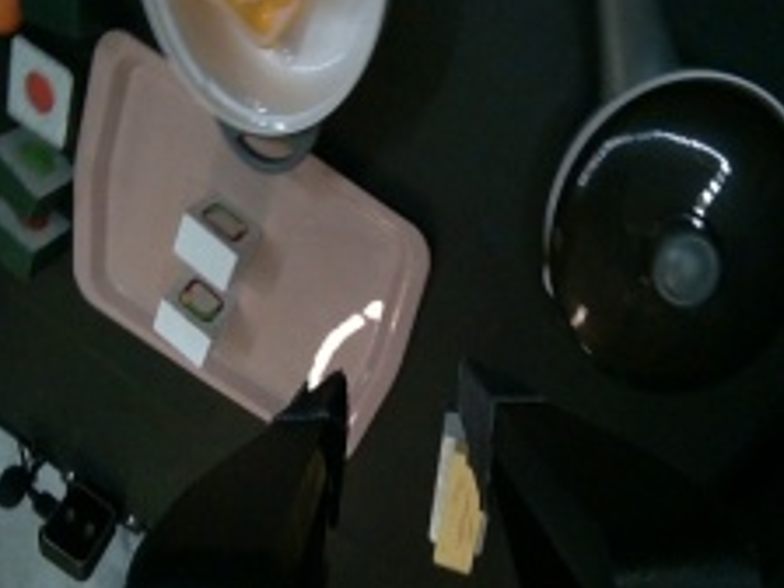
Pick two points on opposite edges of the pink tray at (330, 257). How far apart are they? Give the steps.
Real span: about 20.3 cm
Opposite edges: (79, 150), (398, 360)
Span in pixels = sqrt((398 - 79)^2 + (360 - 150)^2) = 382 px
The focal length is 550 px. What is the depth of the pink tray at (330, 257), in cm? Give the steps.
Distance = focal length * real span / span in pixels = 550 * 20.3 / 382 = 29.2 cm
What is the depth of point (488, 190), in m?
0.271
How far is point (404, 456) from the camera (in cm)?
34.0
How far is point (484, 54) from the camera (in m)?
0.251
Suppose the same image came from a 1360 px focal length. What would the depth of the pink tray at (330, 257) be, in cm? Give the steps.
Distance = focal length * real span / span in pixels = 1360 * 20.3 / 382 = 72.3 cm
